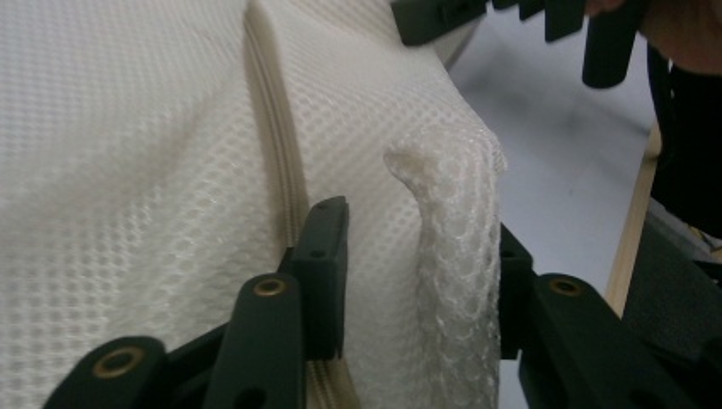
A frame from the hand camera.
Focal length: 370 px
What's the length of the vector from the surface at (58, 329) to the beige trim strip at pixel (271, 154), in cm? Roughly is fine.
7 cm.
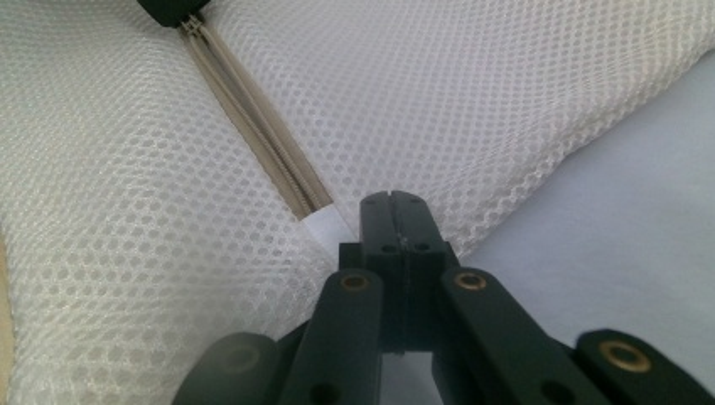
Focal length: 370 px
What's the length of the vector from the surface at (387, 130) to the metal slider at pixel (191, 24), in cm? Roughly is fine.
13 cm.
